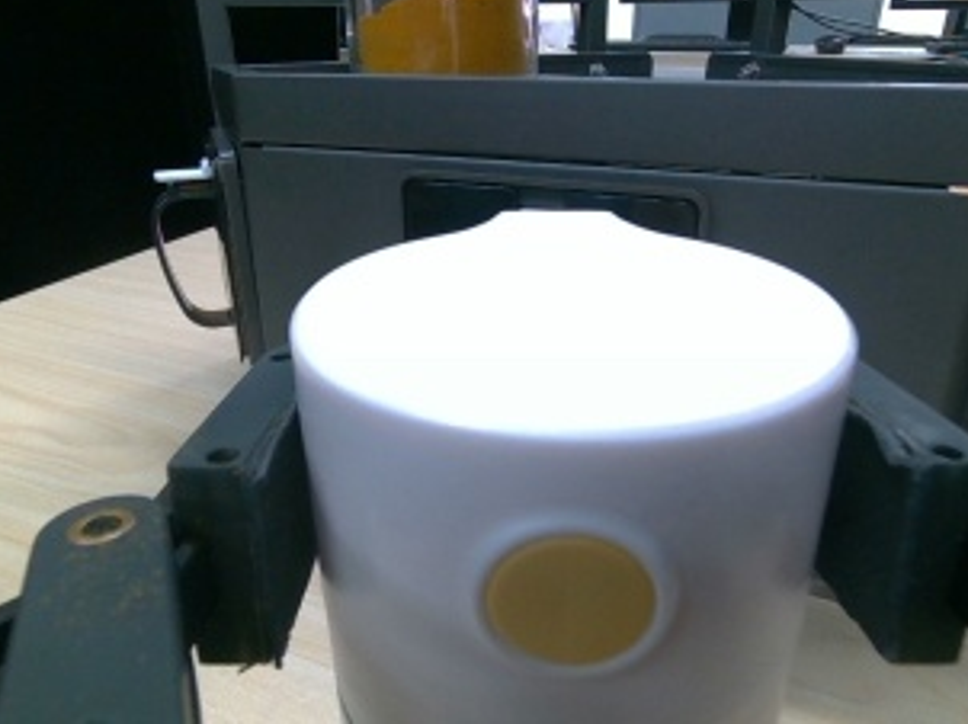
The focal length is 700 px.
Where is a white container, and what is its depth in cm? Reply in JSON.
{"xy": [575, 373], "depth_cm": 6.4}
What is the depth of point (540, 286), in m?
0.08
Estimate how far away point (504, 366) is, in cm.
6.5
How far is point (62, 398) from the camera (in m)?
0.31
